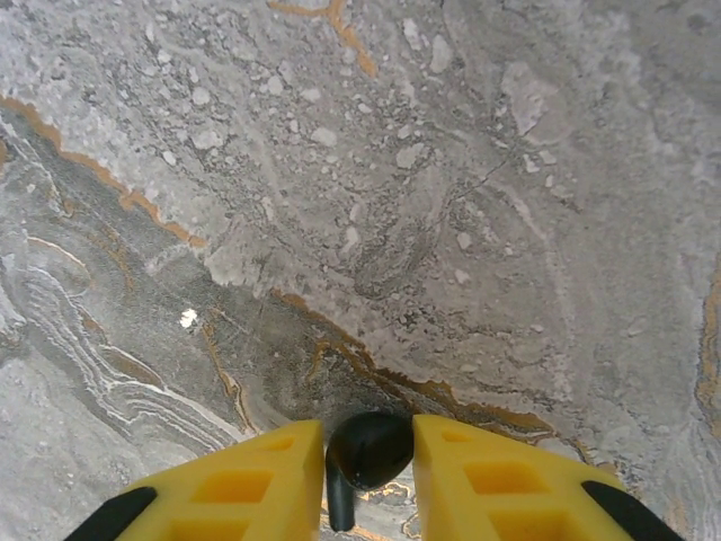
Compute the norm of the vector from the surface at <632, 151> to the earbud @ <372, 445>. Tell me briefly.
Close to 2.7 inches.
Checking: how far is the earbud @ <372, 445> from my camera right now? Tell me briefly.
It's roughly 3.3 inches from the lens.
Is the surface at <236, 36> nearer than 2 inches to the camera or not? (Y/N)
N
From the camera, how far is the surface at <594, 90>? Tell me briefly.
Maybe 2.8 inches.
How much distance lies between the surface at <236, 36> and the surface at <455, 326>, point to point? Tell me briefly.
I'd say 2.6 inches.
How far away does the surface at <455, 326> sit from the point where this was shot? Tell me briefly.
Its depth is about 3.4 inches.
Please verify whether the lens is less than 1.4 inches from the surface at <68, 53>. (Y/N)
N
Along the viewing direction, how far away is the surface at <54, 40>? Tell me briefly.
Maybe 3.3 inches.
